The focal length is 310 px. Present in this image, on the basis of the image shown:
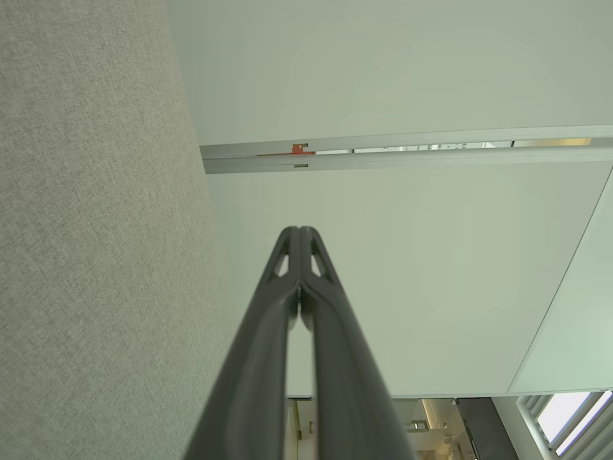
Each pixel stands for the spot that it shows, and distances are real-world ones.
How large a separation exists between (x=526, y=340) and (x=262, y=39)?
3.885 ft

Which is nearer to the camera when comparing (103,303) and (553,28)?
(103,303)

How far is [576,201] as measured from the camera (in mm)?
780

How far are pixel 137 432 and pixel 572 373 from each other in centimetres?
144.1

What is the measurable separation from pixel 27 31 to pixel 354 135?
2.024ft

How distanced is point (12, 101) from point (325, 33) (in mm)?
586

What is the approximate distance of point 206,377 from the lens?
0.378 meters

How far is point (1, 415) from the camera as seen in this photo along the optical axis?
0.444 ft

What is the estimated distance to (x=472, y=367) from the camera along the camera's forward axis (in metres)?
1.116

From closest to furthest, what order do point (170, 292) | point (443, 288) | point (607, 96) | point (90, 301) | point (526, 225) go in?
1. point (90, 301)
2. point (170, 292)
3. point (607, 96)
4. point (526, 225)
5. point (443, 288)

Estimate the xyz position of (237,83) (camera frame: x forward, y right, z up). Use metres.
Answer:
(0.642, -0.146, 0.314)

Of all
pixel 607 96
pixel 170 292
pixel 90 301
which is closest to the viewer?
pixel 90 301

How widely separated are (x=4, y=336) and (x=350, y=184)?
691 mm

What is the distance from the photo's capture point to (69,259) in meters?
0.176

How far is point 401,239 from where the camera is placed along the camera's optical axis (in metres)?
0.838

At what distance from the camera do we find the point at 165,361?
0.283 meters

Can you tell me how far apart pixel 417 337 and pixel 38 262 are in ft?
3.512

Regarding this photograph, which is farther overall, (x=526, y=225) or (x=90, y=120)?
(x=526, y=225)

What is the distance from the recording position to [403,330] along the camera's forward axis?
3.356ft

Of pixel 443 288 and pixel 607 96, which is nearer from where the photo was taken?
pixel 607 96

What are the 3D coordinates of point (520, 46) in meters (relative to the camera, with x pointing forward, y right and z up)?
(0.596, 0.416, 0.358)

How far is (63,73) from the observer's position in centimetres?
17.0

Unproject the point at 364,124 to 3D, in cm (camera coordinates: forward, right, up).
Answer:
(68.3, 12.9, 23.4)
